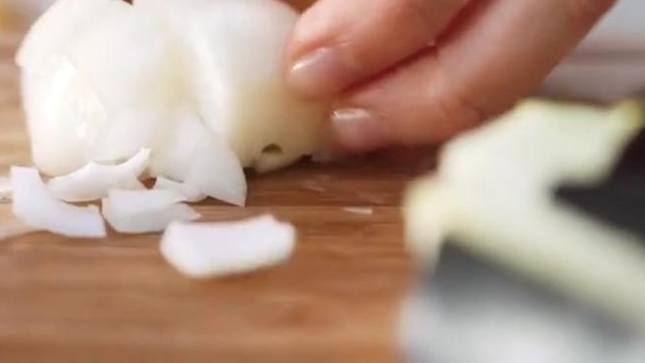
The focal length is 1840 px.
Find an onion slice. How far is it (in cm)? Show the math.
Pixel: (227, 245)
Endpoints: (160, 251), (295, 240)
Size in pixels = √((295 - 160)² + (251 - 240)²) = 135 px
Real size ≈ 2.7 cm
Depth = focal length × real size / size in pixels = 1840 × 2.7 / 135 = 36.8 cm
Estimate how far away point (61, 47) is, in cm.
42.2
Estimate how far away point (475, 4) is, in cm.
42.4
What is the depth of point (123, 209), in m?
0.385
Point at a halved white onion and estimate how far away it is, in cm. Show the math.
Pixel: (166, 85)
Endpoints: (22, 68), (325, 107)
Size in pixels = √((325 - 22)² + (107 - 68)²) = 305 px
Real size ≈ 6.9 cm
Depth = focal length × real size / size in pixels = 1840 × 6.9 / 305 = 41.6 cm
